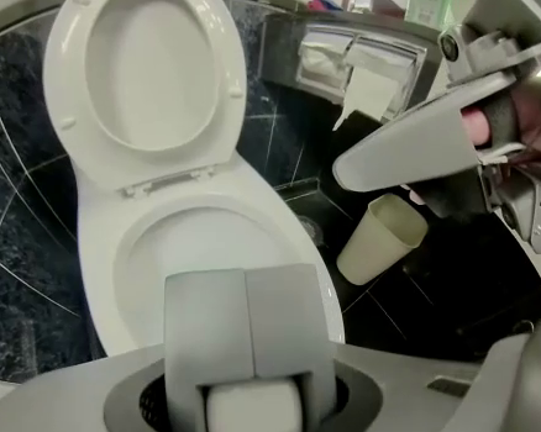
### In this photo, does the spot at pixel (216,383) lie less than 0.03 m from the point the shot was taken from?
Nope.

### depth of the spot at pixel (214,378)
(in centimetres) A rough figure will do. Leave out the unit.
5

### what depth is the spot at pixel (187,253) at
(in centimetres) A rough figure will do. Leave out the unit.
42

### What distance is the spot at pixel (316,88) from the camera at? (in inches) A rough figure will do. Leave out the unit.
18

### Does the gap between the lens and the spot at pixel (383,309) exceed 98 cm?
Nope.

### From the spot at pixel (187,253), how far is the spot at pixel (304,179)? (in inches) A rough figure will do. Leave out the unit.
36

